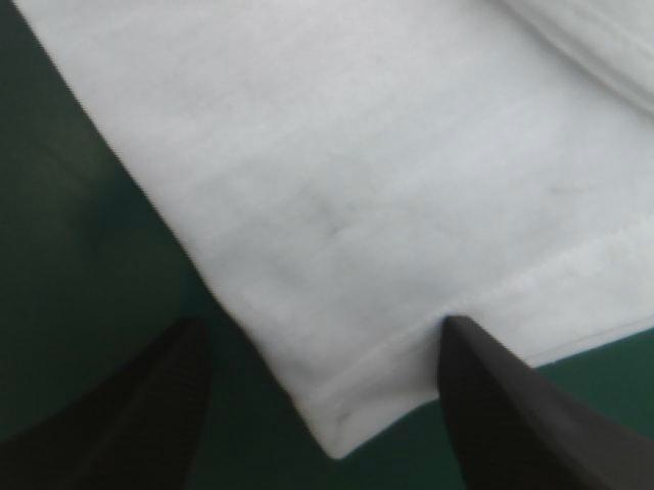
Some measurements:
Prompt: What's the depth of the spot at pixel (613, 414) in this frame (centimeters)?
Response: 13.8 cm from the camera.

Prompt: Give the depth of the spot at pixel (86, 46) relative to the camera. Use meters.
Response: About 0.096 m.

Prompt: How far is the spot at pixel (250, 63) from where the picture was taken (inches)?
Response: 3.9 in or so.

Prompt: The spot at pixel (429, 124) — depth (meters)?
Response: Roughly 0.105 m.

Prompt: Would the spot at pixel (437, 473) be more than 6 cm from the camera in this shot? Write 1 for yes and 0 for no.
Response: 1

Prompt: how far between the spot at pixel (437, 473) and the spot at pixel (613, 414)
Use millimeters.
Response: ~51 mm

